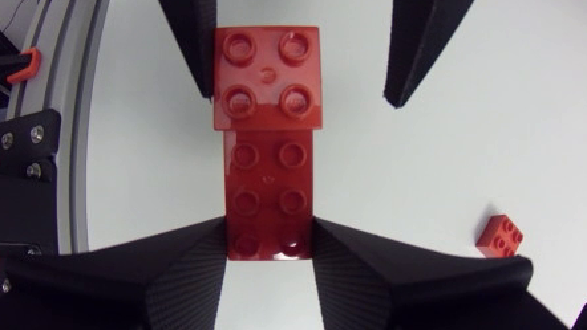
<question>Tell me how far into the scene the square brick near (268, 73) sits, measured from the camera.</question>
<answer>88 mm</answer>
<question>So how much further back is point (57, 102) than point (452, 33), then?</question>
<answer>107 mm</answer>
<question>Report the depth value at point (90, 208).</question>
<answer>200 mm</answer>
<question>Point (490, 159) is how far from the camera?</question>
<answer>226 mm</answer>
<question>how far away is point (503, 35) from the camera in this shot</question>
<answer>259 mm</answer>
